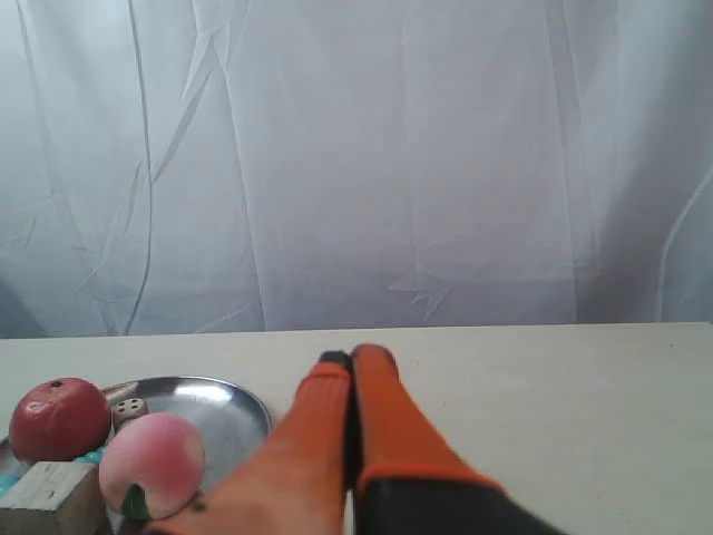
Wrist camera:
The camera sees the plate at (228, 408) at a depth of 22 in.
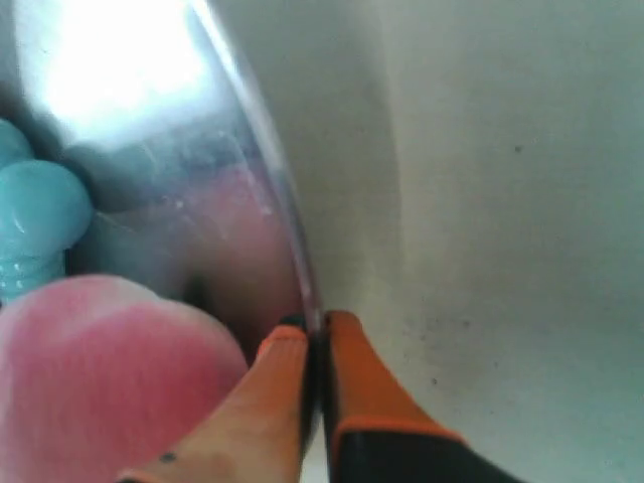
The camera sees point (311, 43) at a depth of 7 in.
